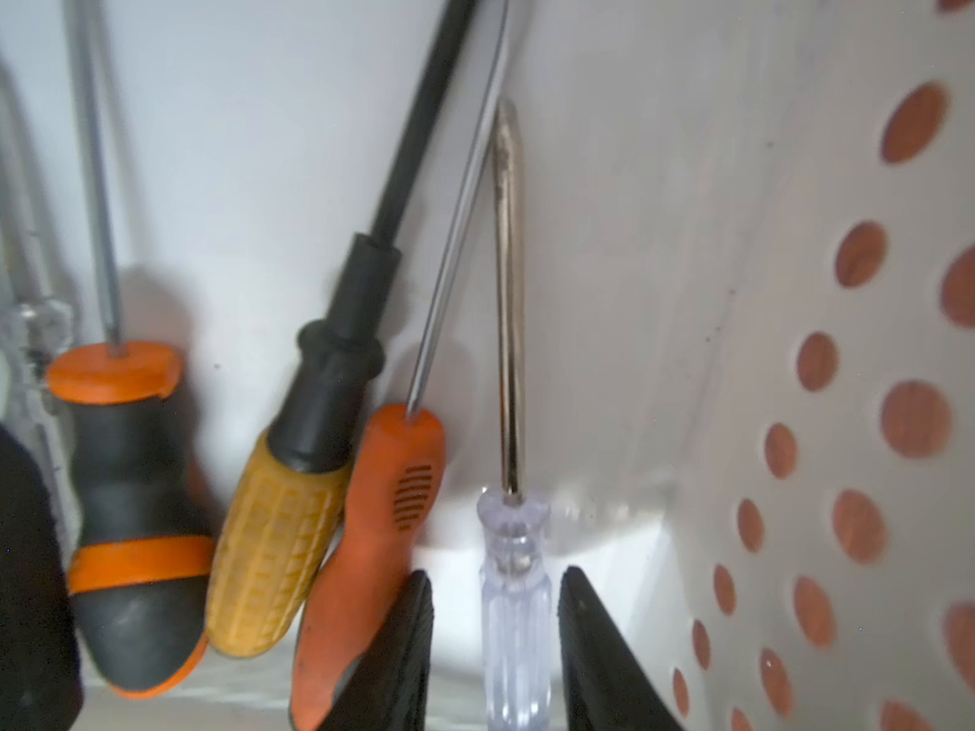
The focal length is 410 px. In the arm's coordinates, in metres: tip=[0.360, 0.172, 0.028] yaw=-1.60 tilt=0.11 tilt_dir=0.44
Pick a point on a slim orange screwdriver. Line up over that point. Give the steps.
Slim orange screwdriver: pixel (377, 540)
Where the gripper would land: (495, 585)
Offset right in the picture ≈ -0.024 m
Offset up in the picture ≈ 0.016 m
Picture right, in the arm's axes = (cos(yaw), sin(yaw)) = (cos(-1.60), sin(-1.60)) = (-0.029, -1.000)
Picture up, in the arm's axes = (-sin(yaw), cos(yaw)) = (1.000, -0.029)
Move = offset right × picture right + offset up × picture up = -0.024 × (-0.029, -1.000) + 0.016 × (1.000, -0.029) = (0.017, 0.024) m
Goal = tip + move = (0.360, 0.172) + (0.017, 0.024) = (0.377, 0.196) m
Distance to move = √(0.017² + 0.024²) = 0.029 m
Lined up already (within 0.02 m)? 0.029 ≥ 0.02, so no
